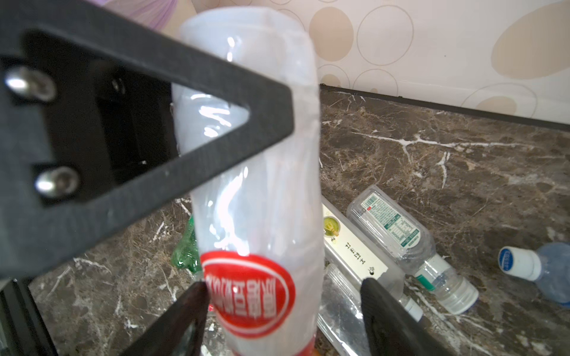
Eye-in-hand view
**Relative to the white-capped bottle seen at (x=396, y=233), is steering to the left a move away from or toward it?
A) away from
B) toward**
A)

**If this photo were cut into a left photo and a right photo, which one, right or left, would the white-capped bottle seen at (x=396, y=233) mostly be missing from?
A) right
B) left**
B)

